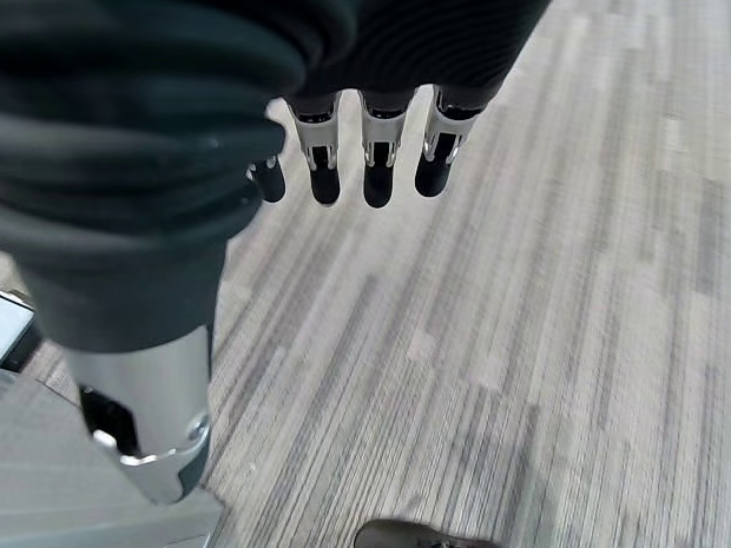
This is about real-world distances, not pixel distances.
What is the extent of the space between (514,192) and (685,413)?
1.266 ft

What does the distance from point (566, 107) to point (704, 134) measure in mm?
220

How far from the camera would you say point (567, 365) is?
0.519m

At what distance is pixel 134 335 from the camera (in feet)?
0.194

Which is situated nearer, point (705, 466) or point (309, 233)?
point (705, 466)

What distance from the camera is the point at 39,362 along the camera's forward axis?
600mm

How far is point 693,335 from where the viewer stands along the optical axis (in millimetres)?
519

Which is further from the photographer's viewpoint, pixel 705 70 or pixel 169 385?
pixel 705 70

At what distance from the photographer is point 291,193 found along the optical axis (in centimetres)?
71.0

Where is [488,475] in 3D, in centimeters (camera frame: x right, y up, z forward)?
(15.4, -25.2, 46.5)

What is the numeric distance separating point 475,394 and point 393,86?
492mm

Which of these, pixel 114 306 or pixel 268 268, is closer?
pixel 114 306

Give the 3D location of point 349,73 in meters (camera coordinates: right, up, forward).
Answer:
(-0.004, 0.044, 0.084)

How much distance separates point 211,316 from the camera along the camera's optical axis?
0.063m

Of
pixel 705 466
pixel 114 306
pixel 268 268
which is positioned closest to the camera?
pixel 114 306

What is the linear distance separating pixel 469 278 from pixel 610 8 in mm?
686

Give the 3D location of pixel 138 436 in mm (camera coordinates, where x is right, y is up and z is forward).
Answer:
(-44, -31, 68)

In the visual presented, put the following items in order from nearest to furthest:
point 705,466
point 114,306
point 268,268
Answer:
point 114,306, point 705,466, point 268,268

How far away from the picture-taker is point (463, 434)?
1.603 ft

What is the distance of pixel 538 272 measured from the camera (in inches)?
22.93

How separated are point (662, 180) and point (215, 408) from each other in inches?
30.87

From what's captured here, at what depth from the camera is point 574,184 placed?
25.33 inches

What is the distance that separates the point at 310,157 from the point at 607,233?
587 mm
